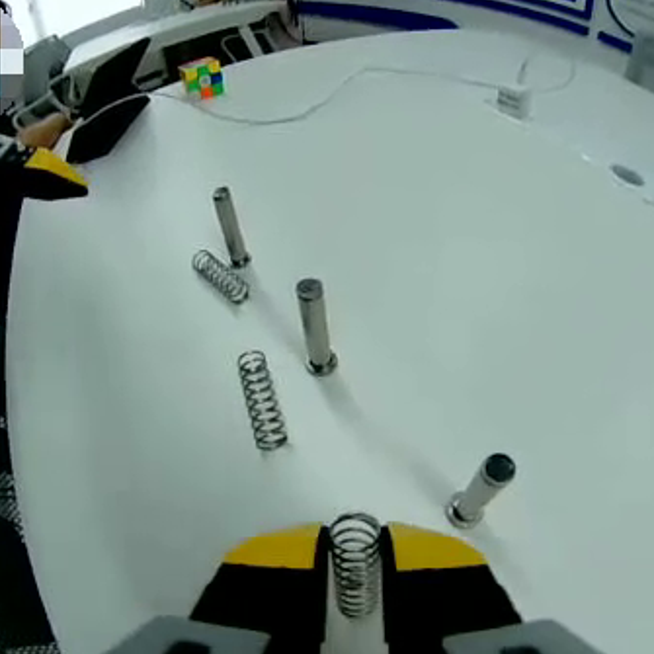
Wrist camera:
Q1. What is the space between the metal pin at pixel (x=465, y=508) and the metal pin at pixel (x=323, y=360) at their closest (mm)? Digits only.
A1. 88

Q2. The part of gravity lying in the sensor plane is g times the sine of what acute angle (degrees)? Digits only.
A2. 39

